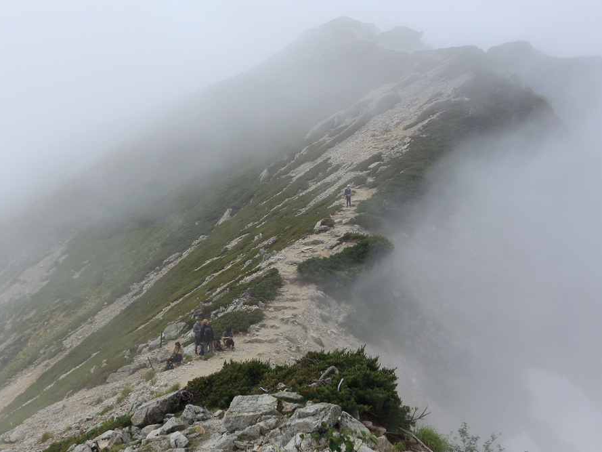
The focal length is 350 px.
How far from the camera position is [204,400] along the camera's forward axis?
1038 cm

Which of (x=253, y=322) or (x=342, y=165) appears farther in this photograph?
(x=342, y=165)

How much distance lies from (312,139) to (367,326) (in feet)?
196

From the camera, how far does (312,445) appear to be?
6.45 meters

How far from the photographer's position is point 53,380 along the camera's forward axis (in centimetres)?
3153

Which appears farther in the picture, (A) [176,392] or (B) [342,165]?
(B) [342,165]

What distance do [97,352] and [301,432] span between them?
3135 cm

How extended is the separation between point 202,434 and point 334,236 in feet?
57.6

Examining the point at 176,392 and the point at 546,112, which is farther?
the point at 546,112

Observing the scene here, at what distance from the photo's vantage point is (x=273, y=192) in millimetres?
56675

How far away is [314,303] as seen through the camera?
1922cm

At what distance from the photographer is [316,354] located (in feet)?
38.4

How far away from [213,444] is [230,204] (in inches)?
2296

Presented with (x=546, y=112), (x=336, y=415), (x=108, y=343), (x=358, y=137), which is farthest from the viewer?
(x=358, y=137)

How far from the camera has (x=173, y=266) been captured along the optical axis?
51426 mm

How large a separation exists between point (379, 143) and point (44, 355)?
5027cm

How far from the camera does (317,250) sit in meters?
23.8

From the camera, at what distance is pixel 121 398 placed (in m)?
15.4

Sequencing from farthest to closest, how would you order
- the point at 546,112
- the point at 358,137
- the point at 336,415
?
the point at 358,137 → the point at 546,112 → the point at 336,415

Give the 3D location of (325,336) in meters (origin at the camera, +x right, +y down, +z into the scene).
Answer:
(1.23, 5.52, 17.49)

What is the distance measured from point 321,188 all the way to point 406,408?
3522 centimetres

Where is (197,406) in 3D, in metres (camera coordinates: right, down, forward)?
(-2.86, 4.99, 9.65)

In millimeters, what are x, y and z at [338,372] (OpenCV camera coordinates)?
(1067, 4094, 9793)
